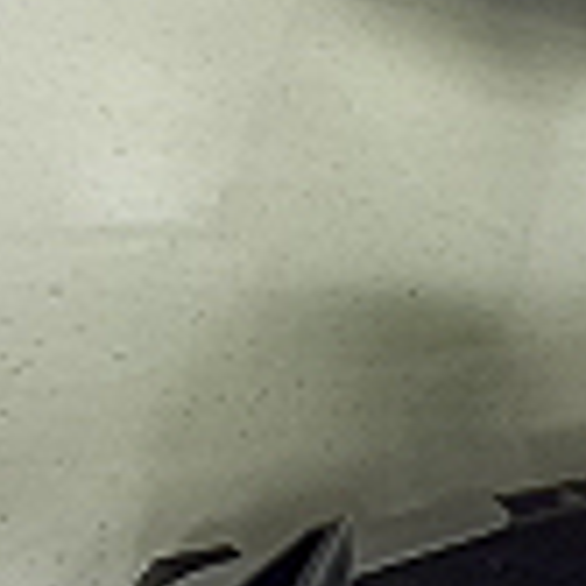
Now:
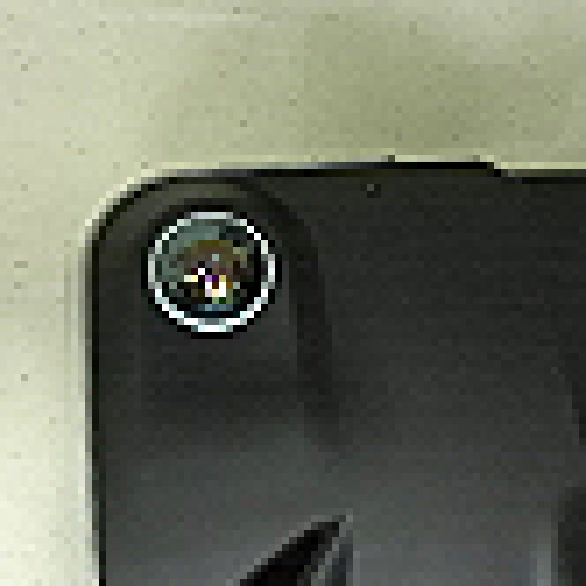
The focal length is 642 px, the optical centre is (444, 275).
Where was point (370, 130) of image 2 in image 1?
[379, 399]
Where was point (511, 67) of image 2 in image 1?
[502, 321]
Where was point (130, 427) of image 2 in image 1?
out of view
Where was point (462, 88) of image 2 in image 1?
[461, 346]
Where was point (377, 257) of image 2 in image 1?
out of view
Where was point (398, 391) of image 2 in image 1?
out of view
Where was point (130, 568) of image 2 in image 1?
out of view
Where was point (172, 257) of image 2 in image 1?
out of view
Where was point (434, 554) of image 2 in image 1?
out of view
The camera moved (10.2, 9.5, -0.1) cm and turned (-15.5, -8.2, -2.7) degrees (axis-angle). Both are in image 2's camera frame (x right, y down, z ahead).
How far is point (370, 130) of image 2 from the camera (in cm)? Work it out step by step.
In image 1: (379, 399)
Lens distortion: small
Without the rotation = (379, 399) rotated by (15.5, 8.2, 2.7) degrees = (470, 222)
Shift in x = 470 - 370 = 100 px
Pixels from centre = 470 - 444 = 26 px
Depth = (focal length * move right - pixels from centre * move ahead) / shift = (642 * 10.2 - 26 * (-0.1)) / 100 = (6548.4 - (-2.6)) / 100 = 6551 / 100 = 65.5 cm
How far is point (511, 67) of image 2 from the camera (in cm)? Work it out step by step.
In image 1: (502, 321)
Lens distortion: small
Without the rotation = (502, 321) rotated by (15.5, 8.2, 2.7) degrees = (601, 149)
Shift in x = 601 - 511 = 90 px
Pixels from centre = 601 - 444 = 157 px
Depth = (focal length * move right - pixels from centre * move ahead) / shift = (642 * 10.2 - 157 * (-0.1)) / 90 = (6548.4 - (-15.7)) / 90 = 6564.1 / 90 = 72.9 cm
